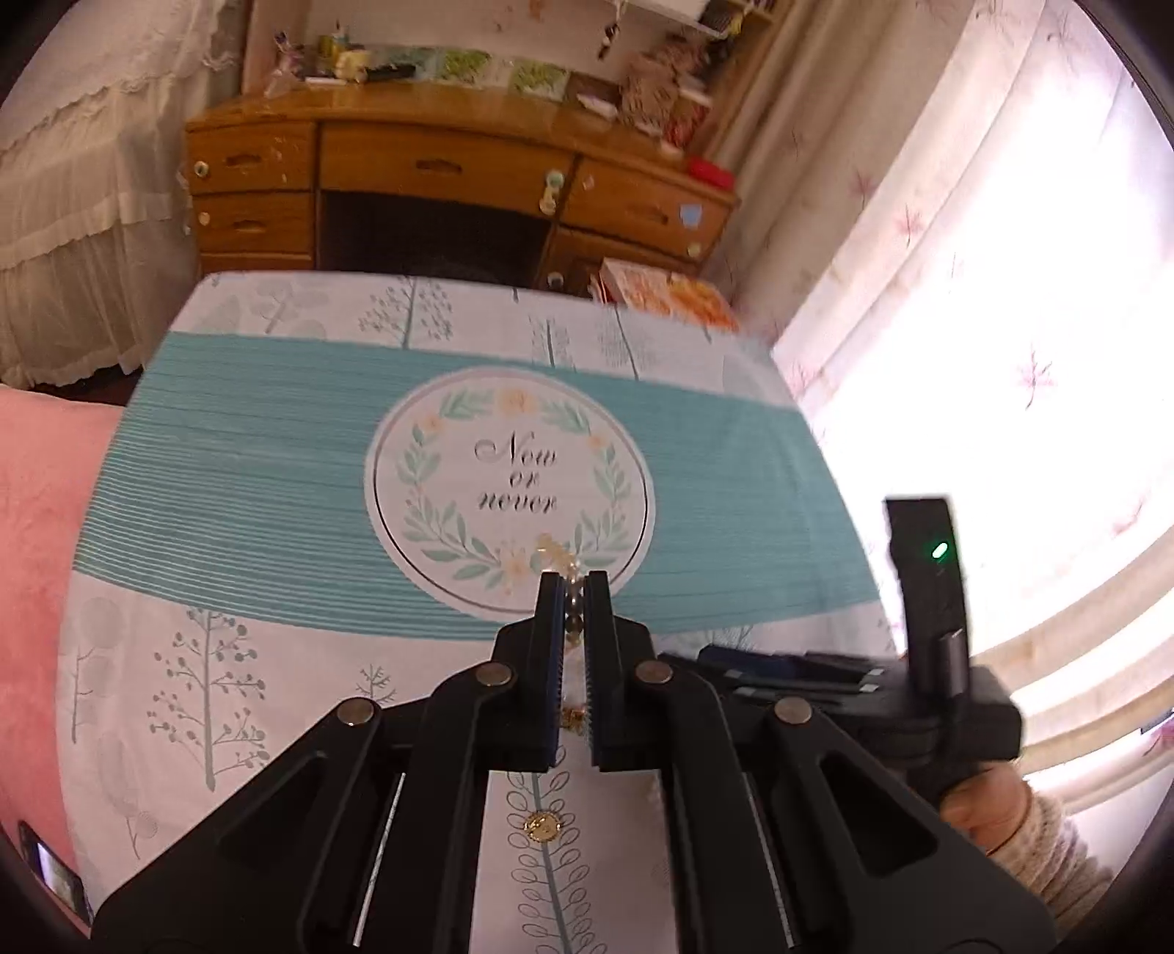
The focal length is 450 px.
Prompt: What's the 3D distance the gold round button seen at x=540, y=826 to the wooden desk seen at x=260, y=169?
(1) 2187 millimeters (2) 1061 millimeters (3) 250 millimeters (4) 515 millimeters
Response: (2)

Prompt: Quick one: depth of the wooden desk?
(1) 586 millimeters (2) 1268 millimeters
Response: (1)

